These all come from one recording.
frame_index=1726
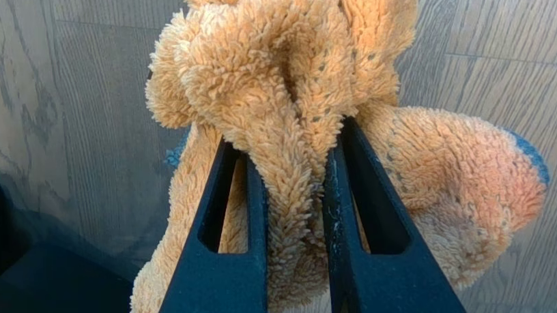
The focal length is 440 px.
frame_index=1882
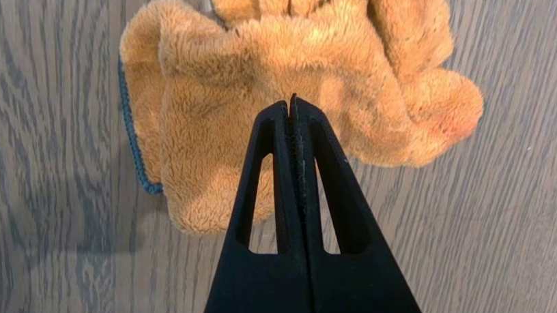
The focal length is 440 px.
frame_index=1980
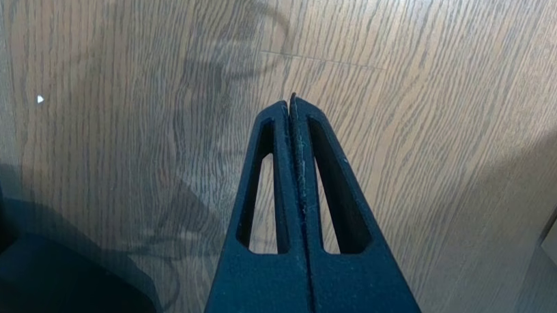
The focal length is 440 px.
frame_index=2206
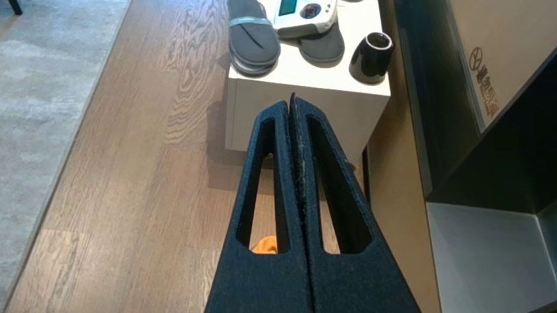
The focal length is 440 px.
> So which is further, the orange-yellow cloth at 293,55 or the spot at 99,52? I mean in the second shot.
The spot at 99,52.
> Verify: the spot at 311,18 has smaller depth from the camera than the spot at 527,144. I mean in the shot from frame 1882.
Yes.
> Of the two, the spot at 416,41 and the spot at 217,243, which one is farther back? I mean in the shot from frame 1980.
The spot at 217,243.
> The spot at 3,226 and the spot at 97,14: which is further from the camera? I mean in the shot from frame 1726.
The spot at 3,226.
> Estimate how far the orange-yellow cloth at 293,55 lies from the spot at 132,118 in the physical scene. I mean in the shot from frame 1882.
Roughly 10.2 centimetres.
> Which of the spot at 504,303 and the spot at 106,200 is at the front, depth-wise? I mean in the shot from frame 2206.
The spot at 504,303.
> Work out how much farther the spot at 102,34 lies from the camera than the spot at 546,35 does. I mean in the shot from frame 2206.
Roughly 93.6 centimetres.
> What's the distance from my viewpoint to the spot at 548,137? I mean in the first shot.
Roughly 48.3 centimetres.
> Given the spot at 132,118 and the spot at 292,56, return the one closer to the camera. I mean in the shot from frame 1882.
The spot at 292,56.
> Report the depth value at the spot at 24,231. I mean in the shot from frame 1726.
Roughly 52.8 centimetres.
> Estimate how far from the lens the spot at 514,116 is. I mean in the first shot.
Roughly 47.0 centimetres.
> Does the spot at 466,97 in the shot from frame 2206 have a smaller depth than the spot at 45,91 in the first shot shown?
No.
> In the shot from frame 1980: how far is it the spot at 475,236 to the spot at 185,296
Roughly 36.8 centimetres.
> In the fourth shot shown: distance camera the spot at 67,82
Roughly 142.9 centimetres.
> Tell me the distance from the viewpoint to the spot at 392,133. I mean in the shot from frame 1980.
Roughly 47.4 centimetres.
